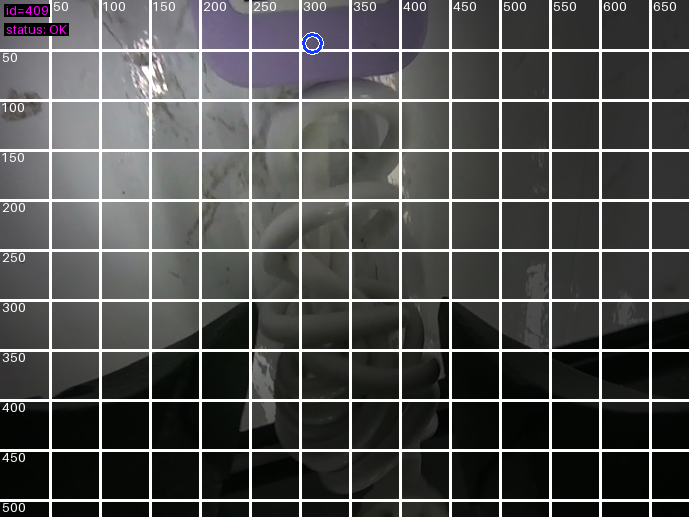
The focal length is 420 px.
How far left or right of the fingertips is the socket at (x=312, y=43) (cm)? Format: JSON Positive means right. {"right_cm": -0.6}
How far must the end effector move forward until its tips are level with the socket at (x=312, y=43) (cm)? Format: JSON {"answer_cm": 1.0}
